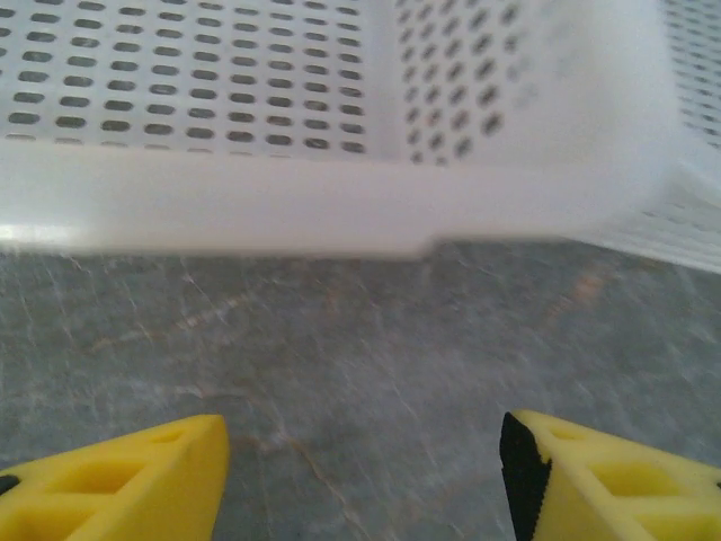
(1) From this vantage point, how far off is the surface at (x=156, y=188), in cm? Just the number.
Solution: 6.7
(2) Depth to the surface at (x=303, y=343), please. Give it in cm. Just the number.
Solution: 17.3
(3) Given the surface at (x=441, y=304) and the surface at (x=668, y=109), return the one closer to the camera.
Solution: surface at (x=668, y=109)
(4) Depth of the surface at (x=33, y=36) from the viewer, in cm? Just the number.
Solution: 17.8
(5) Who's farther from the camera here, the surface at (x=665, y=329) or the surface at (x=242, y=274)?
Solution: surface at (x=665, y=329)
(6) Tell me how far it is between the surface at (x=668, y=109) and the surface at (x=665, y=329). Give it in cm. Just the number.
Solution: 15.8
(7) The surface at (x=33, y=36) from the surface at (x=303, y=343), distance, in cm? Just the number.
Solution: 16.5
